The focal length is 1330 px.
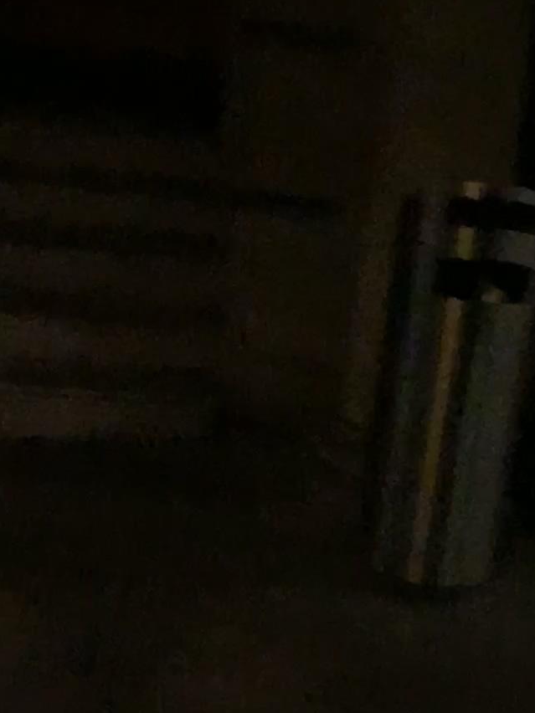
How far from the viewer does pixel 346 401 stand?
13.1 feet

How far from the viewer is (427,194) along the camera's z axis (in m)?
3.33

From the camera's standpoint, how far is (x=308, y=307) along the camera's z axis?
422 cm

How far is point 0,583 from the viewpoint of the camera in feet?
10.5

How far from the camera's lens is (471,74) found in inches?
134

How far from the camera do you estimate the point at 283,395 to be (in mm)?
4353

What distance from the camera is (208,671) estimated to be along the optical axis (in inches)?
114

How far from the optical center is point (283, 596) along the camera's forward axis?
128 inches

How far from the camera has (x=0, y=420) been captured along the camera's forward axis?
4.10m
